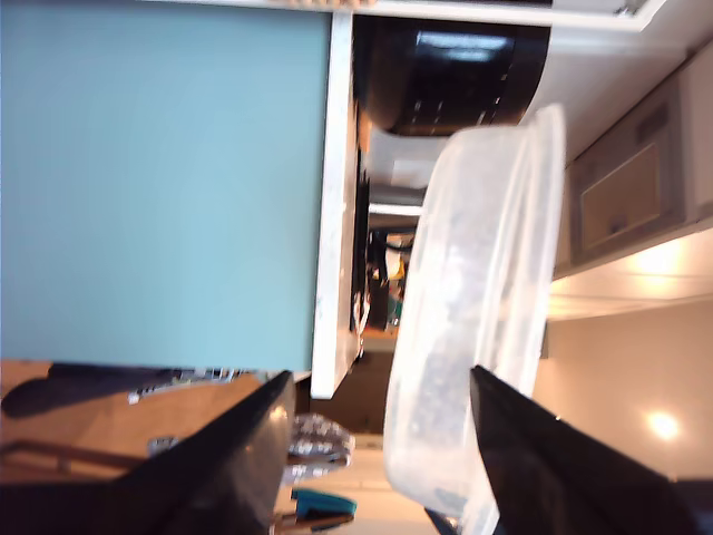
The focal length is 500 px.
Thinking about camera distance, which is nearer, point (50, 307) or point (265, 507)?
point (265, 507)

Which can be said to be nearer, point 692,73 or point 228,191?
point 228,191

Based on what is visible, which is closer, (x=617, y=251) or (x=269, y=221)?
(x=269, y=221)

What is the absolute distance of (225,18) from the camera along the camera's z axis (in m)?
0.548

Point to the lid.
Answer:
(480, 302)

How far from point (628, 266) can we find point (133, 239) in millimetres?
1513

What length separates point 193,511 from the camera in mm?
77

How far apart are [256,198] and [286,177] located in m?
0.038

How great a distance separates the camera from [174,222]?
521 mm

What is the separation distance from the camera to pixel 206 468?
0.276 ft

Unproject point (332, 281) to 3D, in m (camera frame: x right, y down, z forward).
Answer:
(-0.037, 0.004, 0.503)

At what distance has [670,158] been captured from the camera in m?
1.283

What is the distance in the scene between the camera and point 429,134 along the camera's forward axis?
0.712m

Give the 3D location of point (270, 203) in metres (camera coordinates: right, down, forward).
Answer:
(-0.101, -0.076, 0.517)

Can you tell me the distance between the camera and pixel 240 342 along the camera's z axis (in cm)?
50.3

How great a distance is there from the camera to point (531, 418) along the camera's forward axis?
0.330ft

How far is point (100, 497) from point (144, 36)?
0.608 metres

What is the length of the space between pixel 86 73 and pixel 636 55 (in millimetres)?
1199
